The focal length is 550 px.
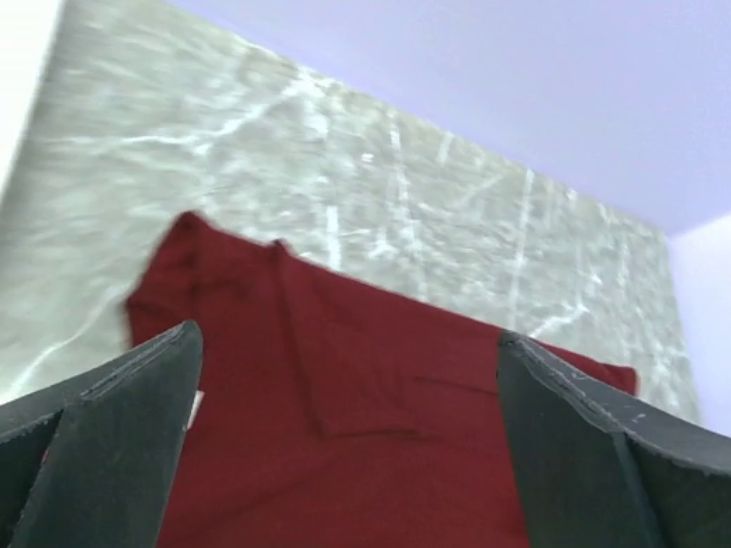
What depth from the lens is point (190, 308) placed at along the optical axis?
45.1 cm

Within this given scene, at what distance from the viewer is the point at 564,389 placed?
0.329ft

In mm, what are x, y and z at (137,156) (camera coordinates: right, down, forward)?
(-199, -102, 480)

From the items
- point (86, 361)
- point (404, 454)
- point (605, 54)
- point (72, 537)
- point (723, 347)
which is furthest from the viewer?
point (723, 347)

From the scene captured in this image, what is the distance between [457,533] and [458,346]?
186 millimetres

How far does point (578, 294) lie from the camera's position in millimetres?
754

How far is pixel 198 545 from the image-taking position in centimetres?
39.8

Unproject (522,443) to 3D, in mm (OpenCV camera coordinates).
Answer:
(36, 38, 124)

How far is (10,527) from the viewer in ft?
0.237

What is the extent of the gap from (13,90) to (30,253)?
11.7cm

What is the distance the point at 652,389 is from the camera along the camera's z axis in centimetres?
77.4

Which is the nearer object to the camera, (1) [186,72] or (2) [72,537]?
(2) [72,537]

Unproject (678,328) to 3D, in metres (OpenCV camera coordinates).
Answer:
(0.501, 0.087, 0.870)

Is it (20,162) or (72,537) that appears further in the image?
(20,162)

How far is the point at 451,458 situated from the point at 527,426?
45.2cm

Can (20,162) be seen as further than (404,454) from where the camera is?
No

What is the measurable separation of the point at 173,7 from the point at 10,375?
38.7cm

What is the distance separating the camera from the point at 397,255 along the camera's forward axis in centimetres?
60.3

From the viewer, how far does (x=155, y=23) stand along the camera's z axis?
1.758ft

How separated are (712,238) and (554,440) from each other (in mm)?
963

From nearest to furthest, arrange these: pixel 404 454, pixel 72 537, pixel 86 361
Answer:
pixel 72 537 → pixel 86 361 → pixel 404 454

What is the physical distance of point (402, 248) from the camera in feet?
2.001

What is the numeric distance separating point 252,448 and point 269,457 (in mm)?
16
